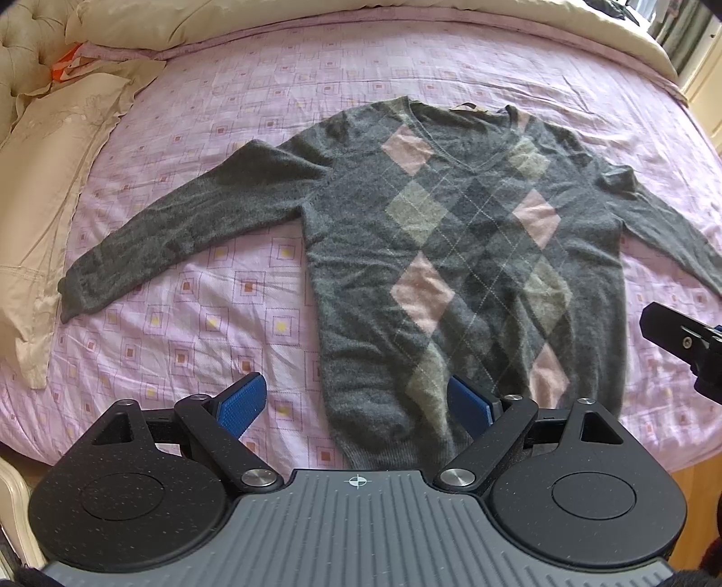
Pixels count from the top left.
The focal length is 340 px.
| grey V-neck sweater pixel | [460, 252] |
| dist the point at [608, 436] to the point at [422, 173] | 377 mm |
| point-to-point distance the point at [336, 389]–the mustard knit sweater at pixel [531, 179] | not in view |
| the point at [483, 48] z-depth | 507 mm |
| pink patterned bed sheet (x, y) | [189, 325] |
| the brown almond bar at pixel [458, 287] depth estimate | not found |
